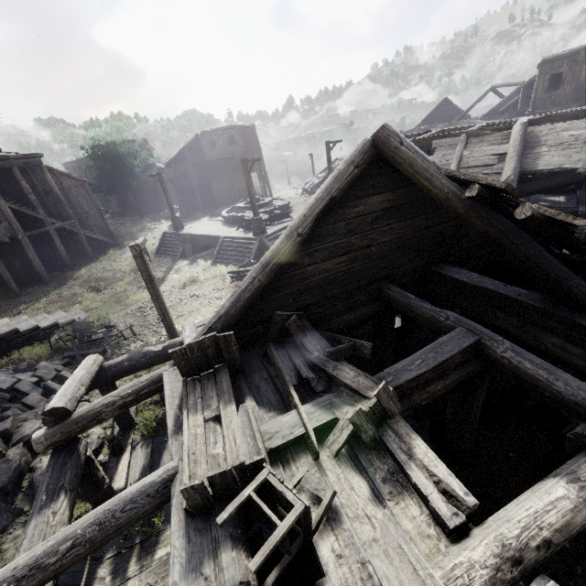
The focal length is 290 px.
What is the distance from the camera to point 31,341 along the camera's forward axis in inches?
571

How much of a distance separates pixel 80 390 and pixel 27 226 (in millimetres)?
27595

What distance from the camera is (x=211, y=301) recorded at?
51.1 ft

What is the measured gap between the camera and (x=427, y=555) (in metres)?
2.62

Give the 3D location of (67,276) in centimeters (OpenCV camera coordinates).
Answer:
(-1899, -135, 2466)

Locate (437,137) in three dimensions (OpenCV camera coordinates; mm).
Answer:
(7302, -7858, 14836)

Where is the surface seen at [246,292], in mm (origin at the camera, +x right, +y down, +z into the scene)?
(-855, -8, 5418)

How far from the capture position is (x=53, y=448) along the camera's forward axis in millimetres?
5027

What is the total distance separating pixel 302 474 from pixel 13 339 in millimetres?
17268

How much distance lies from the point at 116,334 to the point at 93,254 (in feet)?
71.1

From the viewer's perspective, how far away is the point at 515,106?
85.4 ft

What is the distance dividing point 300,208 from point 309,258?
68.3ft

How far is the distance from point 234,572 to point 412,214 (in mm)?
6570

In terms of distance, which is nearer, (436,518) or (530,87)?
(436,518)

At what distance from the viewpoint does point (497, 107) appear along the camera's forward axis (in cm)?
3159

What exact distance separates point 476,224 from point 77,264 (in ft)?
107

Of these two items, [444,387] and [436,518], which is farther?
[444,387]

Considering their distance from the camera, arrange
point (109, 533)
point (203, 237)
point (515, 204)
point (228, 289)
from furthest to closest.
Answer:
point (203, 237), point (228, 289), point (515, 204), point (109, 533)

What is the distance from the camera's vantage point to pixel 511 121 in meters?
14.7

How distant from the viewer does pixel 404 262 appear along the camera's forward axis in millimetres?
6922

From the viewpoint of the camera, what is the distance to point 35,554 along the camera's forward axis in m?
3.29

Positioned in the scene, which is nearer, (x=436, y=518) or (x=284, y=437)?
(x=436, y=518)

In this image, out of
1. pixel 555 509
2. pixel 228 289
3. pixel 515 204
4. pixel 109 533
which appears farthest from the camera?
pixel 228 289
